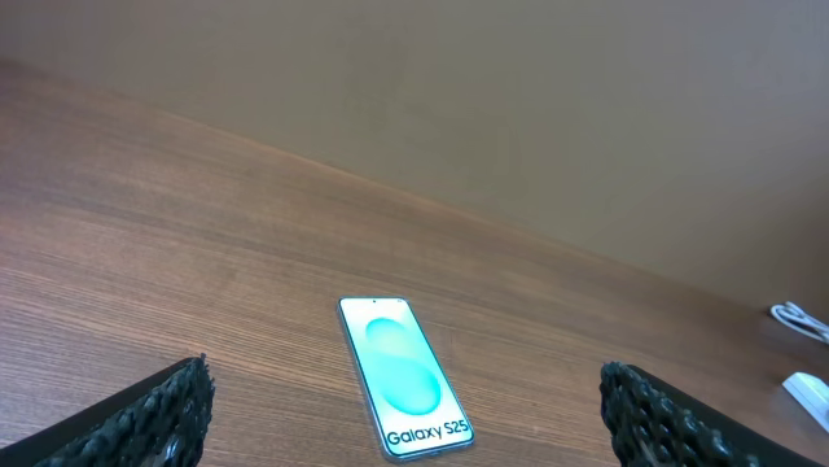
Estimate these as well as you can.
fingertips to the phone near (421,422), forward component along the tool axis only?
a. 46.9 cm
b. 13.3 cm
c. 20.2 cm
d. 30.8 cm
b
My fingers vs the phone: how far apart, left to right (cm)?
right: 0.5 cm
tell me up or down in the wrist image to point at the phone
a. up
b. down
b
